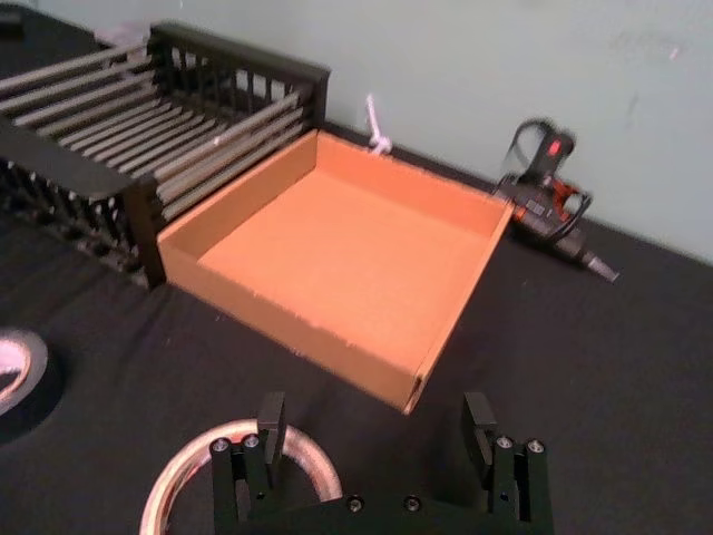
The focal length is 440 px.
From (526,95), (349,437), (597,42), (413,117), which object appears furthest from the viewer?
(413,117)

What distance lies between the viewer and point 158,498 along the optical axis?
20.7cm

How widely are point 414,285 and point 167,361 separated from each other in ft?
0.594

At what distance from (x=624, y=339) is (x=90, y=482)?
13.87 inches

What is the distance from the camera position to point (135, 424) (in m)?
0.241

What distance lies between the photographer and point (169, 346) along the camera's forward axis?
0.279m

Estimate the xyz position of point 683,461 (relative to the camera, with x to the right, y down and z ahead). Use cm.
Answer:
(19.2, 11.1, 25.8)

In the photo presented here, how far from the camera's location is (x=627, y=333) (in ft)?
1.073

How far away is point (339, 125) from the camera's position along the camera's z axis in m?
0.526

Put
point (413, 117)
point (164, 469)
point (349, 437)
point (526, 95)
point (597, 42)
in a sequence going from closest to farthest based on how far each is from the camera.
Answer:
point (164, 469) → point (349, 437) → point (597, 42) → point (526, 95) → point (413, 117)

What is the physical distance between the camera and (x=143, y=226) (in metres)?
0.275

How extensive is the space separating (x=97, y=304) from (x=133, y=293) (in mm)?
23

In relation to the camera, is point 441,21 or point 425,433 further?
point 441,21

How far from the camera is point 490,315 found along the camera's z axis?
32.6cm

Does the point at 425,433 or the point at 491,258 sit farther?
the point at 491,258

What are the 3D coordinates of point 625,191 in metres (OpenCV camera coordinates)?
(0.253, -0.079, 0.414)

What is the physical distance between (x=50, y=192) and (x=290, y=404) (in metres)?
0.243

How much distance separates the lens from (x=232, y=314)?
11.75 inches

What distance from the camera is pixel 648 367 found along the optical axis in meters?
0.306

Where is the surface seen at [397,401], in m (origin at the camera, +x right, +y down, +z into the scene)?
(0.022, 0.076, 0.261)

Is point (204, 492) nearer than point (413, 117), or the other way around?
point (204, 492)

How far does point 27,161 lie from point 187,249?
10.7 centimetres
